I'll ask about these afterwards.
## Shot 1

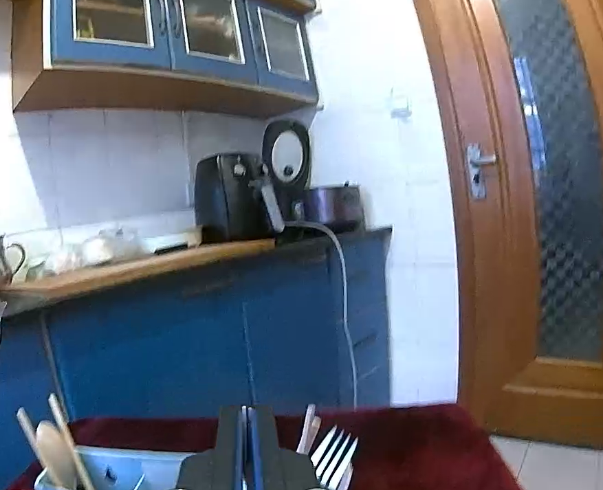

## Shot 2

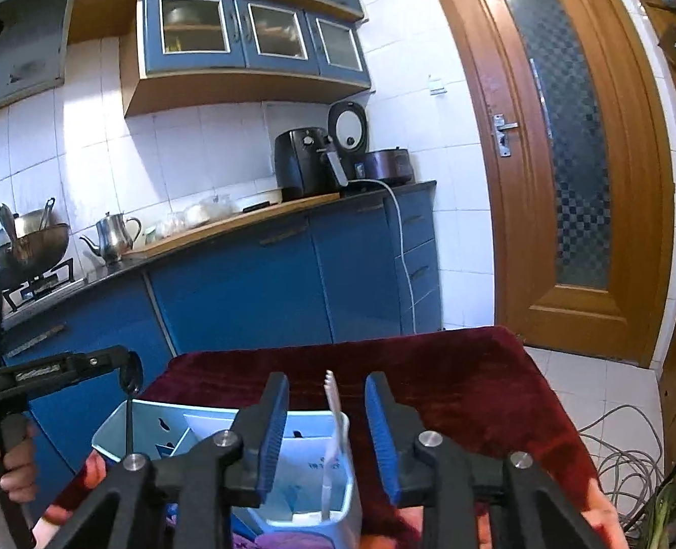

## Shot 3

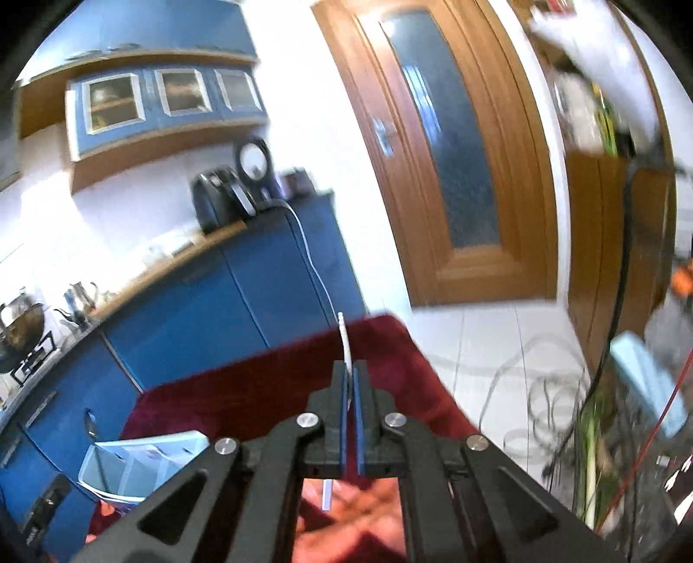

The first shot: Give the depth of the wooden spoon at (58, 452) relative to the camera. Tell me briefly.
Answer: 0.25 m or so.
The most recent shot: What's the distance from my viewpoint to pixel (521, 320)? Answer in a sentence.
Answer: The depth is 1.11 m.
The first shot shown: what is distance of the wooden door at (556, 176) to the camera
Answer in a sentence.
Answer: The wooden door at (556, 176) sits about 1.17 m away.
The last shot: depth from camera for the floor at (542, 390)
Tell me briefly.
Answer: About 0.75 m.
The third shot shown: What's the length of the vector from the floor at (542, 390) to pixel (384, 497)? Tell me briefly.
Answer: approx 0.90 m
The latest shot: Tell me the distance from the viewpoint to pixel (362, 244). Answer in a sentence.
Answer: It's roughly 1.45 m from the lens.
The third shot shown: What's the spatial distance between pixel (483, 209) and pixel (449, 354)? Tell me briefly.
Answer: Just about 0.69 m.
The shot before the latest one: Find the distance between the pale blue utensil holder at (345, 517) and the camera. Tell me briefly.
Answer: Maybe 0.13 m.
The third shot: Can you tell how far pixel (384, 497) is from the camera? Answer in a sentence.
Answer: I'd estimate 0.20 m.
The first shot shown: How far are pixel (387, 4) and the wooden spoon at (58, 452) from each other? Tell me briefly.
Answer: Somewhere around 1.68 m.
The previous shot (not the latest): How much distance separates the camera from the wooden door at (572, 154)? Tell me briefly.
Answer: Around 0.88 m.
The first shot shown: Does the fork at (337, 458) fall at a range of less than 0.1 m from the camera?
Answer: No.
